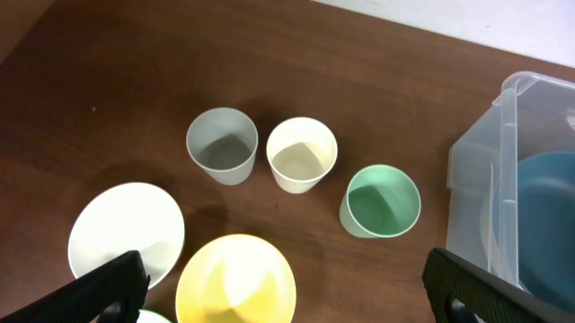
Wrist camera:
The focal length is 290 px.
Where is the yellow bowl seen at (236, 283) relative to my fingertips, in my own frame? Use cm.

6 centimeters left, then 20 centimeters down, then 17 centimeters forward.

Along the tool's pointing axis, how far past the tip is the green cup? Use cm.

24 centimeters.

Sideways, where's the green cup compared to the fingertips? Use cm.

12 centimeters right.

